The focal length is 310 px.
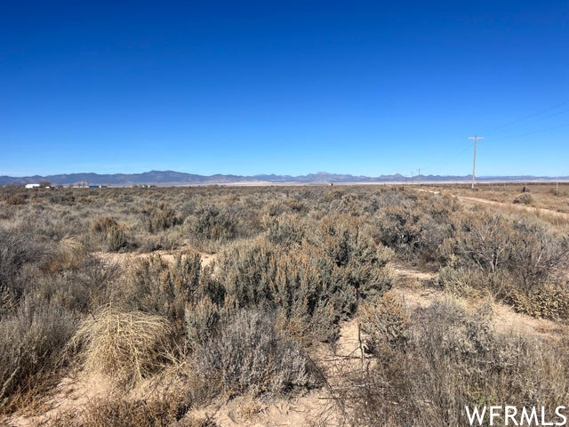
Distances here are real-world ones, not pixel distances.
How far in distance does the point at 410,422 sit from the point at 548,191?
173 ft

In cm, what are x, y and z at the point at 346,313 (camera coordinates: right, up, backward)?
(92, -148, -455)

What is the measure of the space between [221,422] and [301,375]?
31.1 inches

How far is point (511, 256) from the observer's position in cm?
555

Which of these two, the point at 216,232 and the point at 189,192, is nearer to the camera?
the point at 216,232

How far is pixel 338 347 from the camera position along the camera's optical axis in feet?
12.3

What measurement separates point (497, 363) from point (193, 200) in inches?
814

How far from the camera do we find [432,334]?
2.95m

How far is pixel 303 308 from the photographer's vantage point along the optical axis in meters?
4.00

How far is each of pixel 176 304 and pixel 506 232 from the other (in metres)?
6.48

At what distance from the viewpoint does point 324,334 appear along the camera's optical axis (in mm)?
3877

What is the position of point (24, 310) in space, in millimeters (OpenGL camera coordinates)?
(-3037, -1137, -3592)

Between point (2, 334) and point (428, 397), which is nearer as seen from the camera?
point (428, 397)

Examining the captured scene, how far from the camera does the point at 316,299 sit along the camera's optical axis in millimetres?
4328

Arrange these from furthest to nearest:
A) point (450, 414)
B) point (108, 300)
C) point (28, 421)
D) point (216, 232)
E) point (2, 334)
point (216, 232), point (108, 300), point (2, 334), point (28, 421), point (450, 414)

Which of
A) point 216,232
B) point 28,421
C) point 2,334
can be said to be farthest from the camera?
point 216,232

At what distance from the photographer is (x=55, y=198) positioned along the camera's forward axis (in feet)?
81.9

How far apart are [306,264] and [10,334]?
336cm

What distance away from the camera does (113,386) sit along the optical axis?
294 centimetres

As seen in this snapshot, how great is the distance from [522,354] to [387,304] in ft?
4.02

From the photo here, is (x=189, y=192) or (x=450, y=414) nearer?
(x=450, y=414)

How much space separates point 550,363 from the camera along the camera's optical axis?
251 centimetres

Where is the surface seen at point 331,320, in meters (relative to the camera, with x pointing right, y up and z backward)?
(0.61, -1.41, -4.04)
